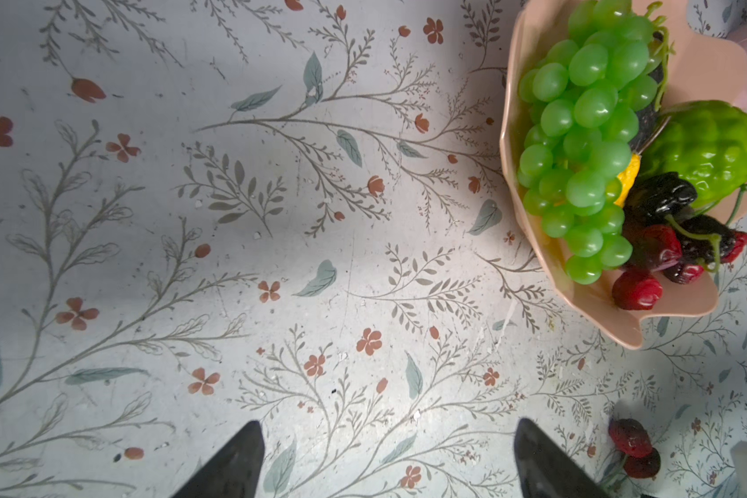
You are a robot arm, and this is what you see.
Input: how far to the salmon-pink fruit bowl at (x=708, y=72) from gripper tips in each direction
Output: right: 25.4 cm, up: 11.0 cm, forward: 20.8 cm
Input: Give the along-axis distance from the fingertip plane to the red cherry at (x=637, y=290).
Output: 10.5 cm
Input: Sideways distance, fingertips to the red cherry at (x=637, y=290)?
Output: right: 16.6 cm
